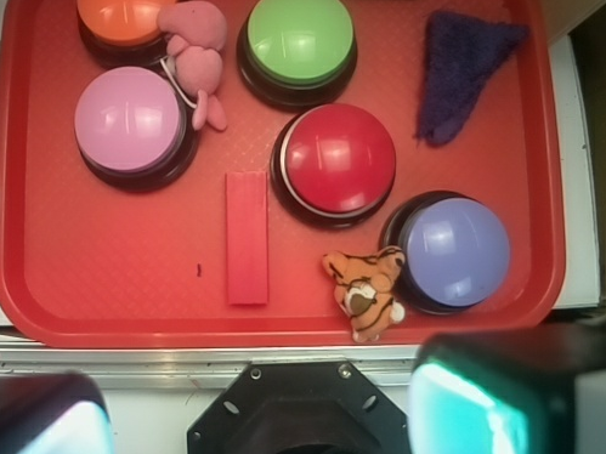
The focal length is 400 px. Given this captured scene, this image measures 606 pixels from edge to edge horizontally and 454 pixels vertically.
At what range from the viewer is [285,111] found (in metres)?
0.294

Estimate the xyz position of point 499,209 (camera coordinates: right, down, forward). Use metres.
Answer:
(0.146, -0.013, 0.307)

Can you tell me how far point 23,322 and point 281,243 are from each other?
0.184m

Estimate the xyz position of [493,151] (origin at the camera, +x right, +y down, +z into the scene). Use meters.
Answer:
(0.143, -0.057, 0.312)

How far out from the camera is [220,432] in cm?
24.5

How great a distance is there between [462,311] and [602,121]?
0.659ft

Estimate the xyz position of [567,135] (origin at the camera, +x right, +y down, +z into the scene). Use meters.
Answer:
(0.216, -0.075, 0.335)

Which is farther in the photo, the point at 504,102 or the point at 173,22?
the point at 504,102

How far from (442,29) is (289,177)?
16.0 cm

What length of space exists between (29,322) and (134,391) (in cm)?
8.5

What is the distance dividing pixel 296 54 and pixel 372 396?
228mm

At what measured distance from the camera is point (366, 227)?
0.958 feet

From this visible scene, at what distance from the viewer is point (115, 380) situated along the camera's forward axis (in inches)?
10.10

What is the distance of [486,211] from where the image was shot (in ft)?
0.883

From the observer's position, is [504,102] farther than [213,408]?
Yes

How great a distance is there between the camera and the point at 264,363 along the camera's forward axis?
10.15 inches

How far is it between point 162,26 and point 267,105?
0.284 feet

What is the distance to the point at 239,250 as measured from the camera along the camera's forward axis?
0.268m

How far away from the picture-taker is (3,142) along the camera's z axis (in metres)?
0.256

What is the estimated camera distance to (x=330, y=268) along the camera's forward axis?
0.881 feet
